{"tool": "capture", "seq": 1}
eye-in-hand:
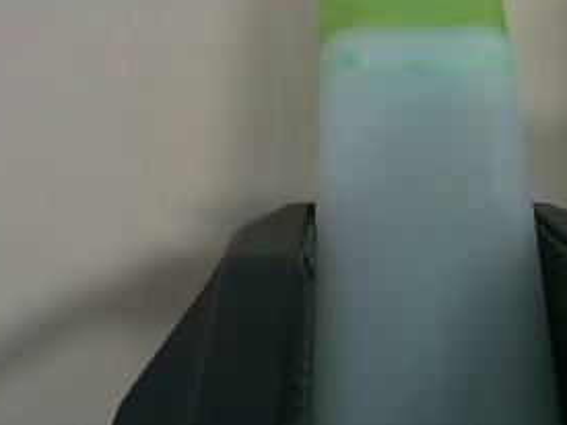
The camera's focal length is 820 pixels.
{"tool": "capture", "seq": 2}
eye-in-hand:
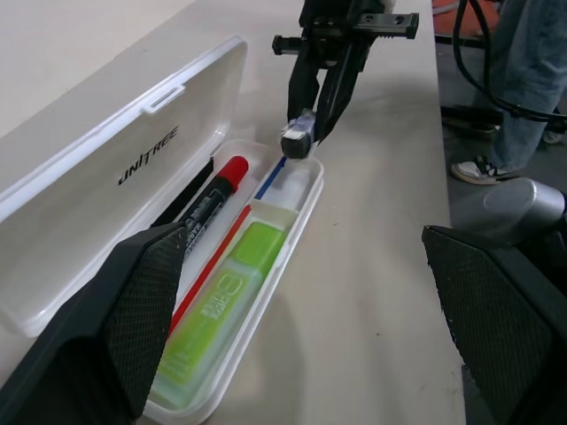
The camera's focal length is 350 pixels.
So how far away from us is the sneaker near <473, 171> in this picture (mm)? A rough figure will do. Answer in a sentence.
The distance between the lens and the sneaker near <473, 171> is 1306 millimeters.

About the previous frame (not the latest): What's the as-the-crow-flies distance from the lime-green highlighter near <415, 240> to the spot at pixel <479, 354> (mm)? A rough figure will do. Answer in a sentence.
The straight-line distance between the lime-green highlighter near <415, 240> and the spot at pixel <479, 354> is 15 millimeters.

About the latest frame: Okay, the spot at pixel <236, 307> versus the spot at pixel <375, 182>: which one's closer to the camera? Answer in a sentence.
Checking the spot at pixel <236, 307> against the spot at pixel <375, 182>, the one with less depth is the spot at pixel <236, 307>.

